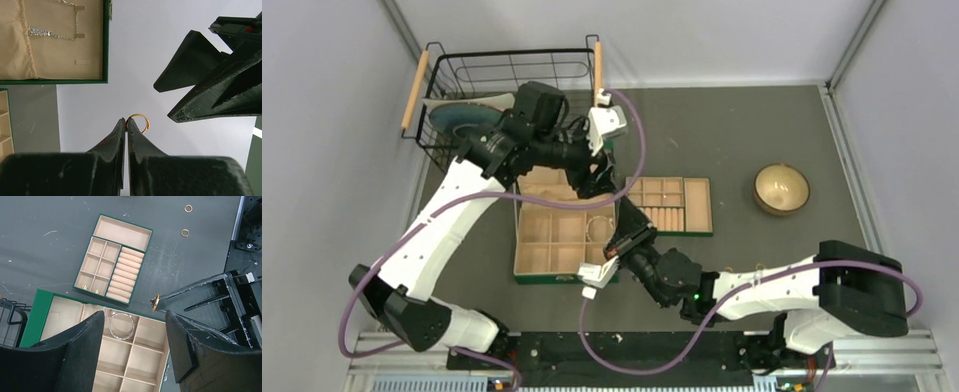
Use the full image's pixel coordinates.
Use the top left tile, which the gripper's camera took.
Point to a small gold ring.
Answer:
(138,115)

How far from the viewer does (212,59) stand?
0.601ft

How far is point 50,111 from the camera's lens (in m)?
0.577

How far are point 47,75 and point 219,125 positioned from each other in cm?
77.7

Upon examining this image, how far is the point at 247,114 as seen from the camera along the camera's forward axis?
13.2cm

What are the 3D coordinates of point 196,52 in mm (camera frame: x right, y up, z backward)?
(73, 52, -177)

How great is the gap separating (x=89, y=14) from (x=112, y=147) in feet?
0.779

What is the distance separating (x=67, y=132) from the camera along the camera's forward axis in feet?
2.312

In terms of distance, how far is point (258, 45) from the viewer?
100 millimetres

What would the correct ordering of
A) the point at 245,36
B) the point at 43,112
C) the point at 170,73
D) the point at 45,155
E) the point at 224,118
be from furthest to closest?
the point at 224,118 > the point at 43,112 > the point at 170,73 > the point at 245,36 > the point at 45,155

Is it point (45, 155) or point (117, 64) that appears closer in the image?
point (45, 155)

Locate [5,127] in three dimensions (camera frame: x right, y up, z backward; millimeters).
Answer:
(-254, -58, -320)

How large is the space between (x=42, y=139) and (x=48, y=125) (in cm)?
6.0

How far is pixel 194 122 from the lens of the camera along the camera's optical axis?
0.751 metres

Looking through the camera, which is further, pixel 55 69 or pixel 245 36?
pixel 55 69

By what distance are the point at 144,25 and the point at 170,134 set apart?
49.3cm

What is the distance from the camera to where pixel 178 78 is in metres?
0.190

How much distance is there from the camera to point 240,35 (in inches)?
4.52
